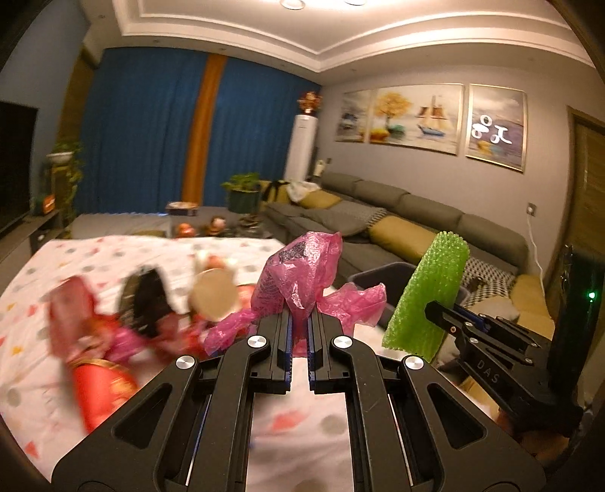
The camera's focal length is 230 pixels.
Prompt: How much distance separates the camera from the surface at [340, 135]? [meters] Answer in JSON.
Response: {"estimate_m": 3.02}

Prompt: Give the depth of the surface at [174, 117] relative to the camera. [meters] Answer in JSON.
Response: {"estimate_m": 2.40}

Prompt: Please determine how far apart the surface at [174, 117] and the surface at [219, 200] are. [meters] Answer in JSON.
Response: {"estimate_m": 1.37}

Prompt: Tell me the distance from the viewpoint to the surface at [212, 85]. [meters] Answer in JSON.
Response: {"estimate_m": 2.48}

Prompt: What's the z-distance of the surface at [152, 329] from the camera? [meters] Answer in JSON.
Response: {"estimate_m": 0.22}

Prompt: Give the depth of the surface at [219, 200] relative to the camera. [meters] Answer in JSON.
Response: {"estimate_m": 3.15}

